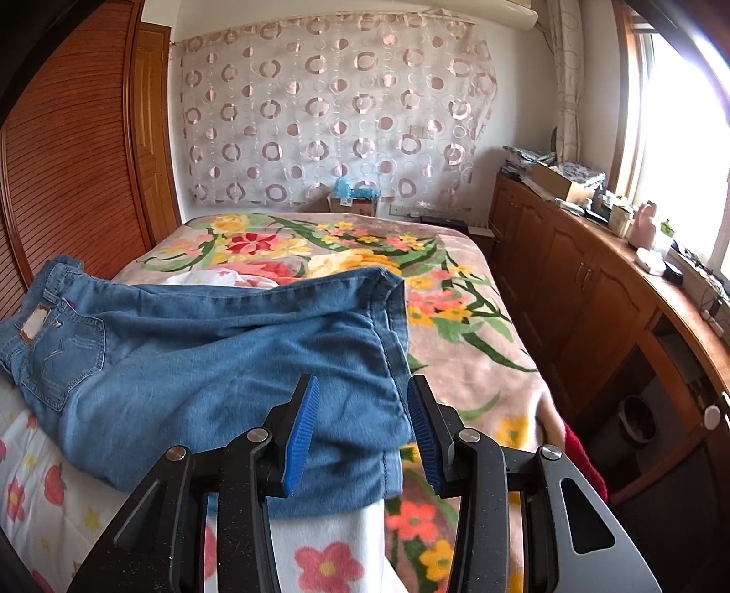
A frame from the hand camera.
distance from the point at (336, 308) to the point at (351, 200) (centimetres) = 151.6
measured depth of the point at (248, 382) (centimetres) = 20.3
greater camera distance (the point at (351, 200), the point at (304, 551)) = point at (351, 200)
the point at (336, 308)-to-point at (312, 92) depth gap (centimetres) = 109.2
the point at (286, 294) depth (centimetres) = 27.3
